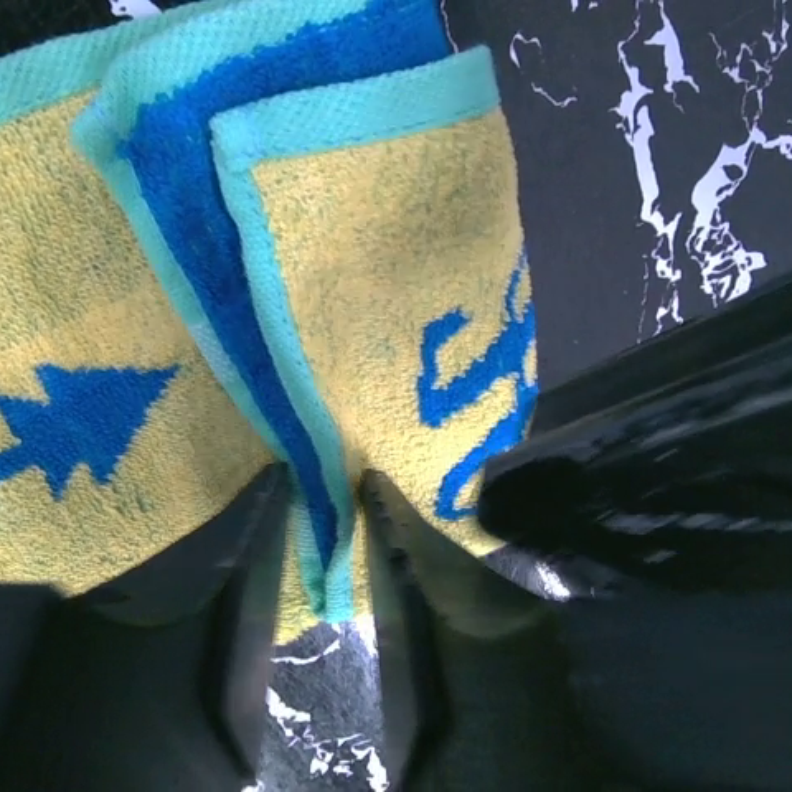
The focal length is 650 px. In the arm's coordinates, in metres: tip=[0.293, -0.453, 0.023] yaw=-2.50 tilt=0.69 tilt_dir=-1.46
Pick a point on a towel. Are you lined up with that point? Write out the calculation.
Towel: at (266, 48)
Where the gripper would land if it went straight down: (320, 485)
Offset right in the image ~ -0.018 m
Offset up in the image ~ 0.087 m
Image right, in the arm's axes = (cos(yaw), sin(yaw)) = (cos(-2.50), sin(-2.50)) = (-0.801, -0.598)
Image up, in the arm's axes = (-sin(yaw), cos(yaw)) = (0.598, -0.801)
Move = offset right * image right + offset up * image up = -0.018 * (-0.801, -0.598) + 0.087 * (0.598, -0.801) = (0.066, -0.059) m
New position = tip + move = (0.293, -0.453) + (0.066, -0.059) = (0.359, -0.512) m
Length of the move = sqrt(0.066**2 + (-0.059)**2) = 0.089 m
Lined up (within 0.02 m)? 0.089 >= 0.02, so no
